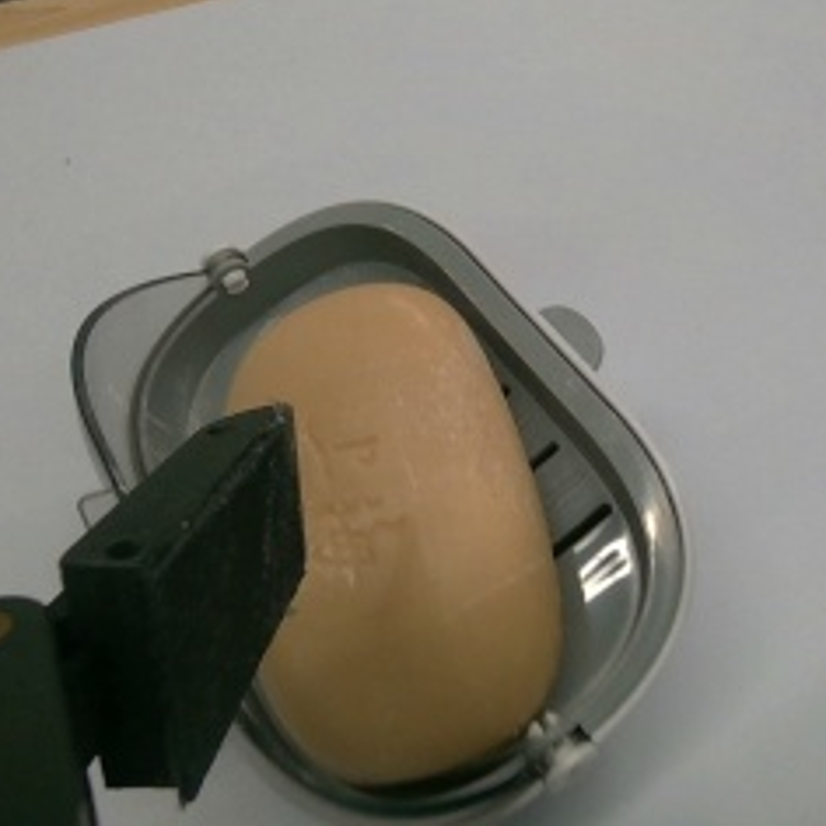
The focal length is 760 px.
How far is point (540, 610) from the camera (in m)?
0.13
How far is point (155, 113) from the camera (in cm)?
27.0
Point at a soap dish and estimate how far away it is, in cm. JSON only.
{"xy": [162, 341], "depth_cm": 17.0}
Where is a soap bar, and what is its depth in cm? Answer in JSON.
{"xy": [411, 659], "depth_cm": 12.4}
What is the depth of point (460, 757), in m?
0.12
